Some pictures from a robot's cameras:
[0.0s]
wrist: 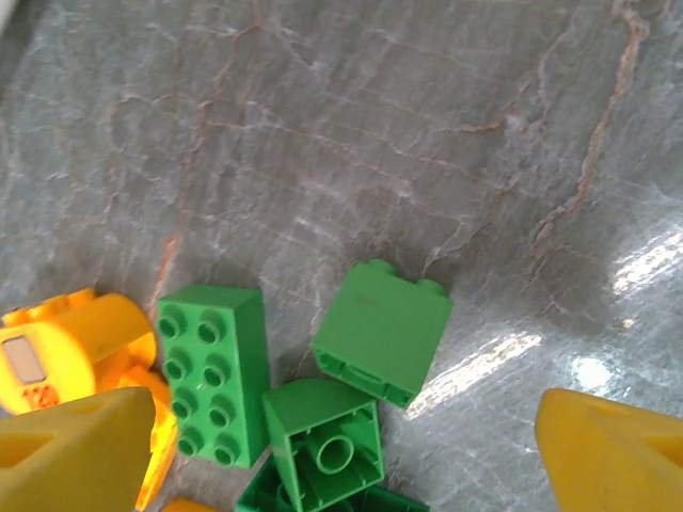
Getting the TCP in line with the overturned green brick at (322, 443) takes 0.8 cm to the left and 4.1 cm down.
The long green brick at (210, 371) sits 6.9 cm from the gripper's fingertips.
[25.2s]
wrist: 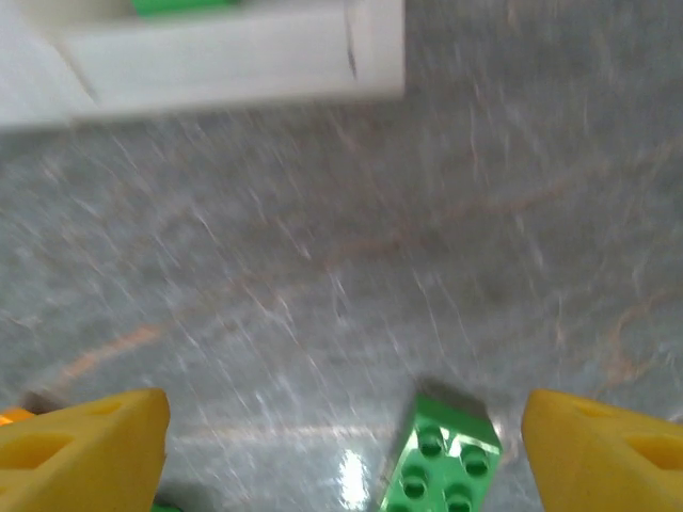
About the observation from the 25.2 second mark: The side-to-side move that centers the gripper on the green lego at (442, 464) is 3.4 cm to the right.
